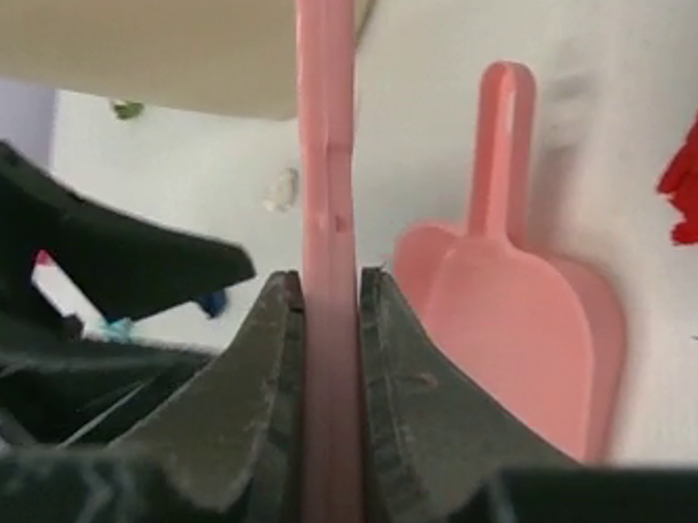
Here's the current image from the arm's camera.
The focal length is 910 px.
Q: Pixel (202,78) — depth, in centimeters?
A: roughly 53.9 cm
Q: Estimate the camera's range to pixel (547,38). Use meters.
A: roughly 0.431 m
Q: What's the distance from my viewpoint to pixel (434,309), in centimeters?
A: roughly 47.5 cm
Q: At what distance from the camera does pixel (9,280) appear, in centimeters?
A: roughly 36.2 cm
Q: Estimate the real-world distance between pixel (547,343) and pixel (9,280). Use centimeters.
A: roughly 23.1 cm
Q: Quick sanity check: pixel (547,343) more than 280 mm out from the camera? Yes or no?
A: yes
